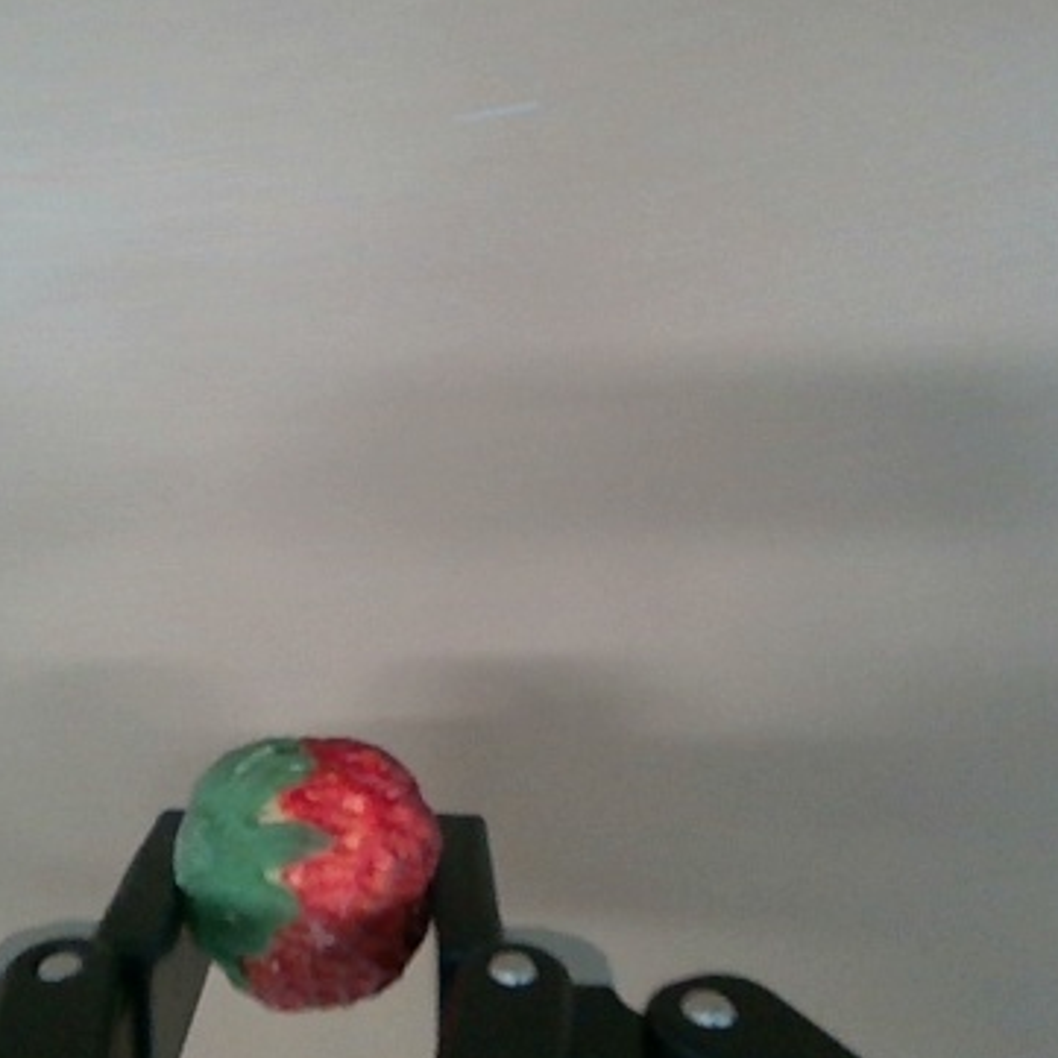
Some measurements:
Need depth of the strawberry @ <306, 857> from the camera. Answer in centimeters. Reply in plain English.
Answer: The camera is separated from the strawberry @ <306, 857> by 13.2 centimeters.
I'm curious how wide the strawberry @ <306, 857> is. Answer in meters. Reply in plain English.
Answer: For the strawberry @ <306, 857>, the width is 0.031 meters.
